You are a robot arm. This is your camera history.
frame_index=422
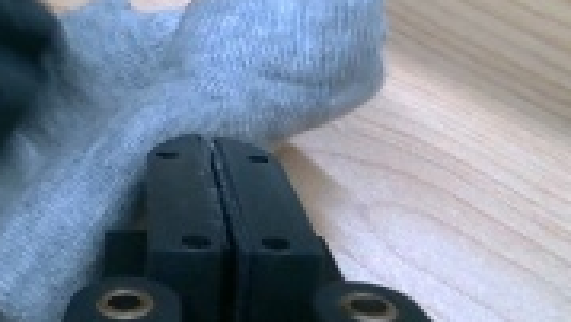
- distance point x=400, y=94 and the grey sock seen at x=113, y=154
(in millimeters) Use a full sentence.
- In the real scene, point x=400, y=94 and the grey sock seen at x=113, y=154 are separated by 94 millimetres, point to point.
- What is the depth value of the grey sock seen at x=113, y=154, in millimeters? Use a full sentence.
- The distance from the camera to the grey sock seen at x=113, y=154 is 85 millimetres.
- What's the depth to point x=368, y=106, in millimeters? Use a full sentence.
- The camera sees point x=368, y=106 at a depth of 162 millimetres.
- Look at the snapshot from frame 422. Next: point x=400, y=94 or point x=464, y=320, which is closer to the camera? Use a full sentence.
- Of point x=400, y=94 and point x=464, y=320, the camera is closer to point x=464, y=320.
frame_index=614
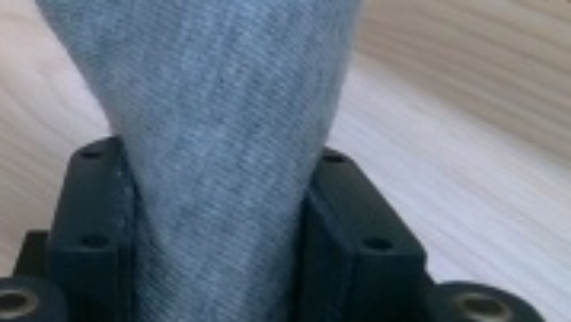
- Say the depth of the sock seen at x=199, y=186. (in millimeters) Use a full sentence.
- The sock seen at x=199, y=186 appears at a camera distance of 83 millimetres.
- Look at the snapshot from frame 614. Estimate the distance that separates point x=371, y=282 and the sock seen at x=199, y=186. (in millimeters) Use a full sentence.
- Point x=371, y=282 and the sock seen at x=199, y=186 are 23 millimetres apart.
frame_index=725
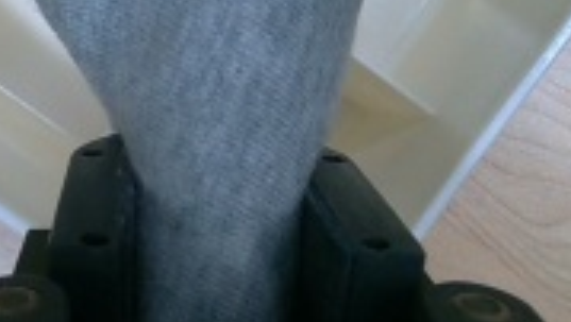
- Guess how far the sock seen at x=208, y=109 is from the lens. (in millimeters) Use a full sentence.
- In camera coordinates, the sock seen at x=208, y=109 has a depth of 81 millimetres.
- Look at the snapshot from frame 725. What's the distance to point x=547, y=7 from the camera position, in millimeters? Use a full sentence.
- The camera depth at point x=547, y=7 is 145 millimetres.
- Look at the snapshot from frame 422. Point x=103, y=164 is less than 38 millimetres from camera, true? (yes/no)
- no
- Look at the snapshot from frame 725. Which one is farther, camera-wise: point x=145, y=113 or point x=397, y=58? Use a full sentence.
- Of point x=145, y=113 and point x=397, y=58, the one sitting further away is point x=397, y=58.
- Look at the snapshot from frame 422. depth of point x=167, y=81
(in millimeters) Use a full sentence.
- The camera depth at point x=167, y=81 is 96 millimetres.
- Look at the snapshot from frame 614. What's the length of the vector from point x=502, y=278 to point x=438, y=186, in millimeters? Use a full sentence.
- The distance separating point x=502, y=278 and point x=438, y=186 is roughly 21 millimetres.
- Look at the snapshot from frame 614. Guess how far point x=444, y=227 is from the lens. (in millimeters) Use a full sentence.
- The distance between the camera and point x=444, y=227 comes out to 147 millimetres.
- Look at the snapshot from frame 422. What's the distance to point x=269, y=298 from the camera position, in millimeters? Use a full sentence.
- The estimated depth of point x=269, y=298 from the camera is 73 millimetres.
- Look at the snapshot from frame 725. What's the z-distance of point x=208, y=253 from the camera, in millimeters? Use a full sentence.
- From where the picture was taken, point x=208, y=253 is about 84 millimetres away.
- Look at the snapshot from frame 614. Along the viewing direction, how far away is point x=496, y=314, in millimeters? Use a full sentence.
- The estimated depth of point x=496, y=314 from the camera is 74 millimetres.
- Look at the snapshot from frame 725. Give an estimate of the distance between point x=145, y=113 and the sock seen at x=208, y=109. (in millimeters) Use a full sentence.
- Going straight from point x=145, y=113 to the sock seen at x=208, y=109 covers 8 millimetres.
